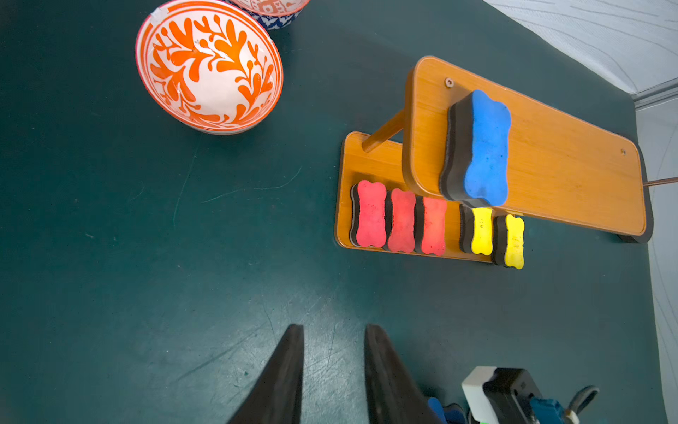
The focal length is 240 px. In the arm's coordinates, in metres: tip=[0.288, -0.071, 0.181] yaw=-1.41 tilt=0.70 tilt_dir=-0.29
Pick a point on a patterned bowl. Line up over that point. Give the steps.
Patterned bowl: at (208, 56)
Spot straight below the gripper: (280, 280)
Gap right in the picture: about -0.079 m
Gap up in the picture: about 0.208 m
Picture right, in the arm's axes = (cos(yaw), sin(yaw)) = (cos(-1.41), sin(-1.41)) = (0.160, -0.987)
Picture up, in the arm's axes = (-sin(yaw), cos(yaw)) = (0.987, 0.160)
Move = gap right * picture right + gap up * picture up = -0.079 * (0.160, -0.987) + 0.208 * (0.987, 0.160) = (0.193, 0.111) m
Target = tip + move = (0.288, -0.071) + (0.193, 0.111) = (0.481, 0.040) m
Distance to move = sqrt(0.193^2 + 0.111^2) = 0.223 m
Lined up before moving (within 0.02 m)? 0.223 >= 0.02, so no
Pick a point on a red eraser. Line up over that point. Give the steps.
Red eraser: at (368, 193)
Spot straight below the gripper: (280, 280)
Gap right in the picture: about 0.092 m
Gap up in the picture: about 0.089 m
Picture right, in the arm's axes = (cos(yaw), sin(yaw)) = (cos(-1.41), sin(-1.41)) = (0.160, -0.987)
Picture up, in the arm's axes = (-sin(yaw), cos(yaw)) = (0.987, 0.160)
Move = gap right * picture right + gap up * picture up = 0.092 * (0.160, -0.987) + 0.089 * (0.987, 0.160) = (0.103, -0.077) m
Target = tip + move = (0.288, -0.071) + (0.103, -0.077) = (0.391, -0.148) m
Distance to move = sqrt(0.103^2 + (-0.077)^2) = 0.129 m
Lined up before moving (within 0.02 m)? 0.129 >= 0.02, so no
